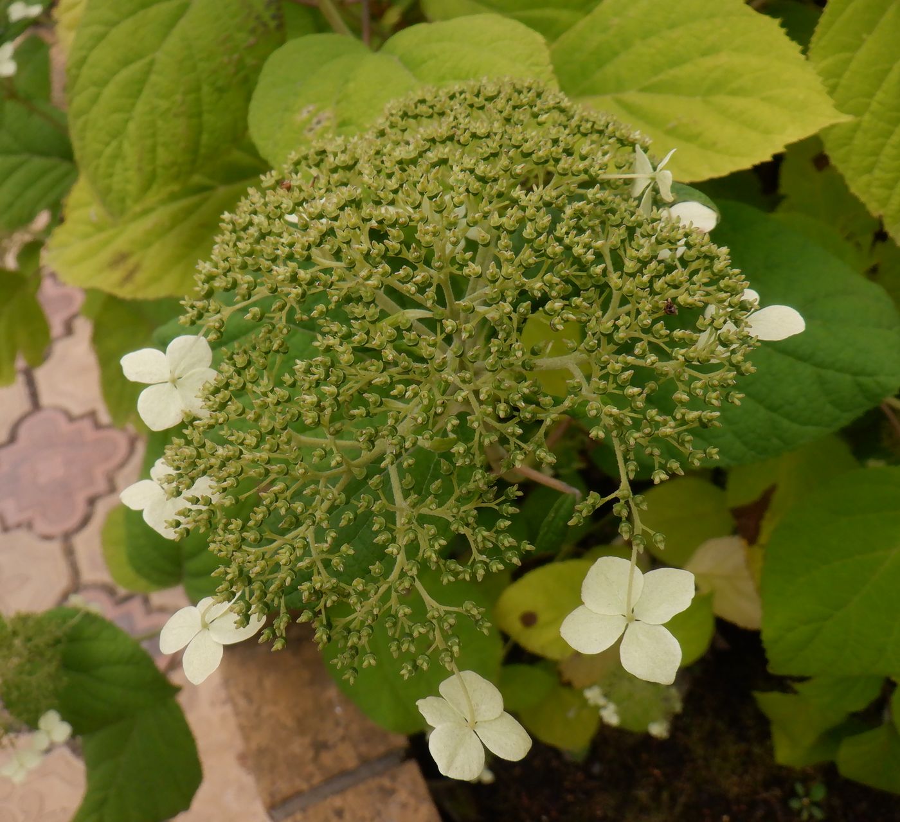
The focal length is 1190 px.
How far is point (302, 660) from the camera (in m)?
0.417
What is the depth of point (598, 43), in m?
0.312
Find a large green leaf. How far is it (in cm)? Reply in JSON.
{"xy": [382, 76], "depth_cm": 29.7}
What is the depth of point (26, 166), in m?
0.428
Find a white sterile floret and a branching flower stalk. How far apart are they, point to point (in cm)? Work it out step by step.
White sterile floret: at (632, 619), depth ≈ 23.5 cm
Branching flower stalk: at (440, 355), depth ≈ 24.5 cm
Difference across the image ≈ 6.5 cm
Depth difference = 24.5 - 23.5 = 1.0 cm
Total distance = √(difference across the image² + depth difference²) = √(6.5² + 1.0²) = 6.6 cm
